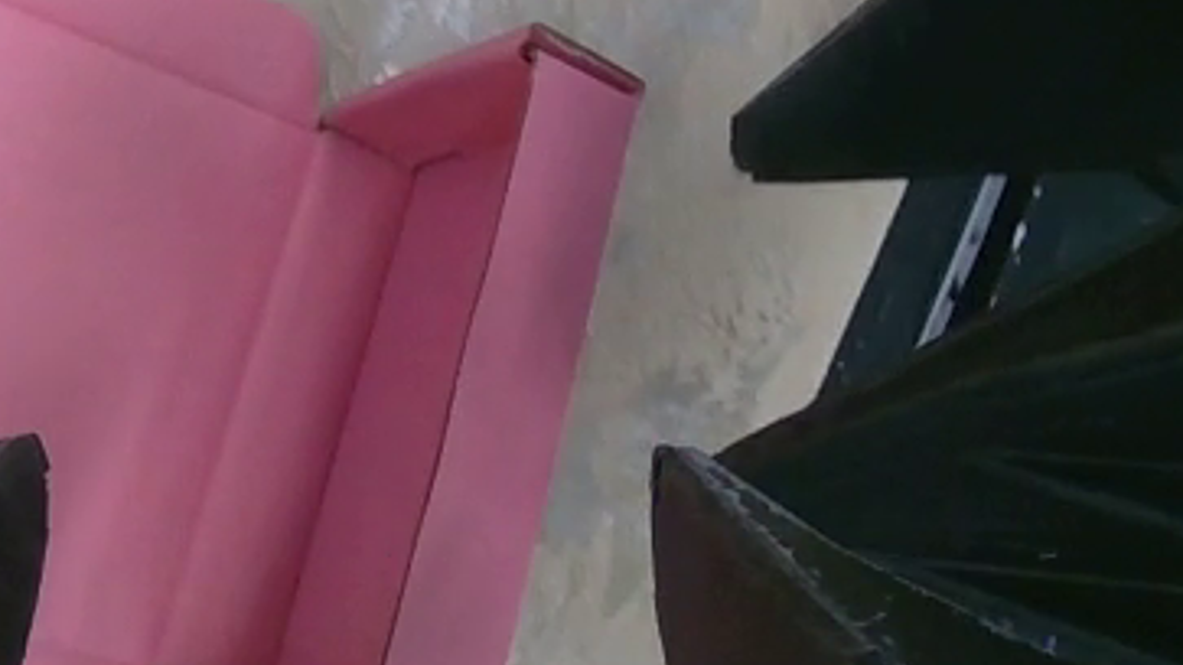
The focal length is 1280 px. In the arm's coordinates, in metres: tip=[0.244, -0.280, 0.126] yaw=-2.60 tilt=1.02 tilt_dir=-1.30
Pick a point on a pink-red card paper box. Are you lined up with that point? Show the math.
Pink-red card paper box: at (47, 193)
Spot straight below the gripper: (128, 439)
Error right in the picture ≈ -0.017 m
Error up in the picture ≈ 0.049 m
Picture right, in the arm's axes = (cos(yaw), sin(yaw)) = (cos(-2.60), sin(-2.60)) = (-0.857, -0.516)
Picture up, in the arm's axes = (-sin(yaw), cos(yaw)) = (0.516, -0.857)
Move = error right × picture right + error up × picture up = -0.017 × (-0.857, -0.516) + 0.049 × (0.516, -0.857) = (0.040, -0.033) m
Goal = tip + move = (0.244, -0.280) + (0.040, -0.033) = (0.284, -0.313) m
Length of the move = √(0.040² + (-0.033)²) = 0.052 m
Lined up (within 0.02 m)? 0.052 ≥ 0.02, so no
